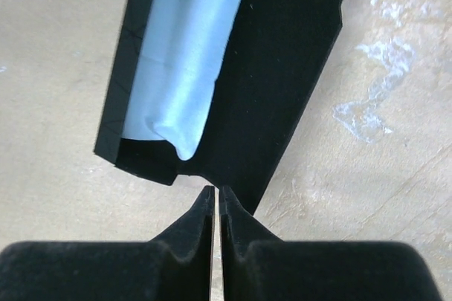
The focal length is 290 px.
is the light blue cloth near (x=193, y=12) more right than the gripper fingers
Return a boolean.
False

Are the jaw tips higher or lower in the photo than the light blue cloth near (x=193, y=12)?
Lower

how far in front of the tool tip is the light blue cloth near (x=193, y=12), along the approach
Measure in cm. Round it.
7

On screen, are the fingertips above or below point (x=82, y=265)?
Above

